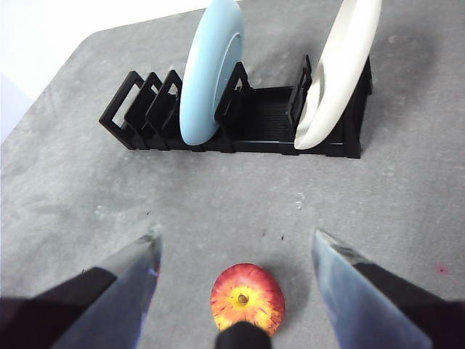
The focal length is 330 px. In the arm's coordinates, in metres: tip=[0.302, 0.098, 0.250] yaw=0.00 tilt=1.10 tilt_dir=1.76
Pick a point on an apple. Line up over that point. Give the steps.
Apple: pixel (248, 297)
Spot straight below the gripper: below the image
Offset right in the image ≈ -0.054 m
Offset up in the image ≈ 0.040 m
Image right, in the arm's axes = (cos(yaw), sin(yaw)) = (cos(0.00), sin(0.00)) = (1.000, 0.000)
Image up, in the arm's axes = (-sin(yaw), cos(yaw)) = (0.000, 1.000)
Move = offset right × image right + offset up × image up = -0.054 × (1.000, 0.000) + 0.040 × (0.000, 1.000) = (-0.054, 0.040) m
New position = tip + move = (0.302, 0.098) + (-0.054, 0.040) = (0.248, 0.138) m
Distance to move = √((-0.054)² + 0.040²) = 0.067 m
Lined up to begin with (within 0.02 m)? 0.067 ≥ 0.02, so no
